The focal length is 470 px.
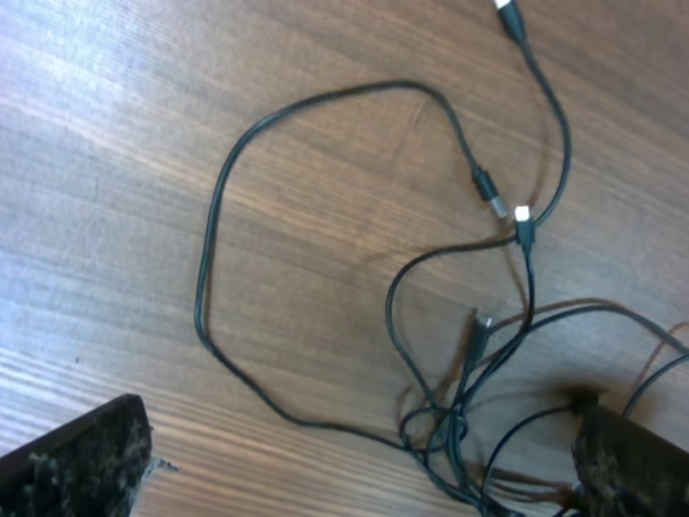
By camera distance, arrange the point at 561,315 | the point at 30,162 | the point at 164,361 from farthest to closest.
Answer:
the point at 561,315 > the point at 164,361 > the point at 30,162

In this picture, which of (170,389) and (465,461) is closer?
(170,389)

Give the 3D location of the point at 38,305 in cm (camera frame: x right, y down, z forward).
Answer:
(-17.0, 2.6, 26.7)

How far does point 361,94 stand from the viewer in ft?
0.847

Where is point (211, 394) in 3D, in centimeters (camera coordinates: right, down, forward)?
(-8.1, 8.4, 29.1)

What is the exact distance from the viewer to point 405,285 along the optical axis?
11.33 inches

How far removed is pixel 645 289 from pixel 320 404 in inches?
9.20

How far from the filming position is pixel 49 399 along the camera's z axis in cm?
28.1

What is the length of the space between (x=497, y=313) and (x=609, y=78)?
0.524 feet

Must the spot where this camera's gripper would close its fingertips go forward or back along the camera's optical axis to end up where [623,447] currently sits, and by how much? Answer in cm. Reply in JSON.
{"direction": "back", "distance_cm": 1.8}

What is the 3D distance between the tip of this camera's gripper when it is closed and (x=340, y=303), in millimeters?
191

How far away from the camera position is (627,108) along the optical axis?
0.277 meters

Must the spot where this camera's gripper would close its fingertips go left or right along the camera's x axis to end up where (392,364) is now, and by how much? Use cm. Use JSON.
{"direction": "right", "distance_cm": 2.7}

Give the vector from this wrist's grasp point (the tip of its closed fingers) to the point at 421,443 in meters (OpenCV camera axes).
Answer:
(0.049, 0.093, 0.222)

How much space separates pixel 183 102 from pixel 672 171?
30.3 cm

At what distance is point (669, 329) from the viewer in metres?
0.318

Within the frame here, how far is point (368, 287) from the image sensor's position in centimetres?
28.5

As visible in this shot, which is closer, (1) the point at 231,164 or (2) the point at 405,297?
(1) the point at 231,164

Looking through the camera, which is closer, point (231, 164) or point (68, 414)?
point (231, 164)

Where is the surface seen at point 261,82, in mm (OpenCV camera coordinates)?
(-44, -94, 252)

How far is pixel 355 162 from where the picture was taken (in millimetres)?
267

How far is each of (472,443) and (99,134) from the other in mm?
301

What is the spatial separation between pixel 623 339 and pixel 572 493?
0.419 feet

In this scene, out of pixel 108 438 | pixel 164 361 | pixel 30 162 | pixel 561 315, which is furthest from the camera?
pixel 561 315

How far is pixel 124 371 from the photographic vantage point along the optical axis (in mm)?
281

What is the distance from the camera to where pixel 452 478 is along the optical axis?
1.076ft

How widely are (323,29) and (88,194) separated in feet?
0.504
